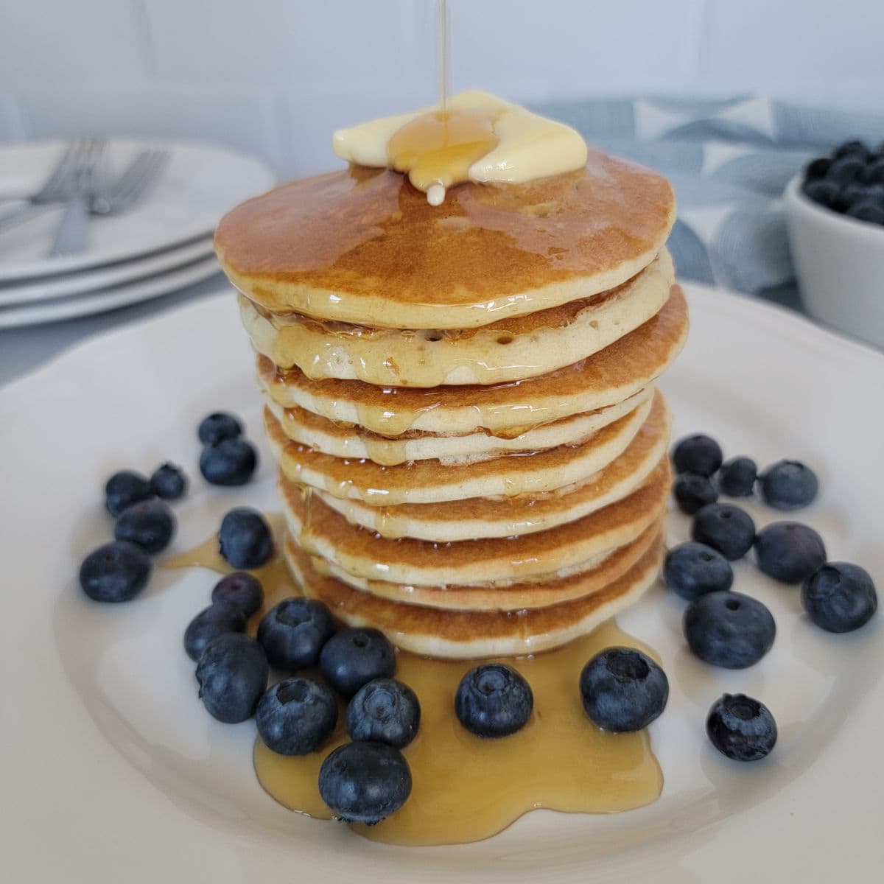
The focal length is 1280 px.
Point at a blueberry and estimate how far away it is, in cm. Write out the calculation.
Position in the image: (728, 629)
Opposite edges: (684, 619), (773, 639)
Span in pixels = √((773 − 684)² + (639 − 619)²) = 91 px
Actual span ≈ 1.8 cm
Depth = focal length × actual span ÷ span in pixels = 1280 × 1.8 ÷ 91 = 25.3 cm
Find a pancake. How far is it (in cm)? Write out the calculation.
Position in the image: (445, 244)
Opposite edges: (218, 258), (671, 226)
Span in pixels = √((671 − 218)² + (258 − 226)²) = 454 px
Actual span ≈ 8.8 cm
Depth = focal length × actual span ÷ span in pixels = 1280 × 8.8 ÷ 454 = 24.8 cm
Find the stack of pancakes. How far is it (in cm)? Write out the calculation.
Position in the image: (467, 398)
Opposite edges: (399, 175), (523, 653)
Span in pixels = √((523 − 399)² + (653 − 175)²) = 494 px
Actual span ≈ 9.8 cm
Depth = focal length × actual span ÷ span in pixels = 1280 × 9.8 ÷ 494 = 25.4 cm
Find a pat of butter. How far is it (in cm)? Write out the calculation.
Position in the image: (496, 158)
Opposite edges: (333, 145), (584, 145)
Span in pixels = 584 − 333 = 251 px
Actual span ≈ 5.1 cm
Depth = focal length × actual span ÷ span in pixels = 1280 × 5.1 ÷ 251 = 26.0 cm
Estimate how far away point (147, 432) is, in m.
0.33
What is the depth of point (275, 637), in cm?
25.8
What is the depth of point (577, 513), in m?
0.26
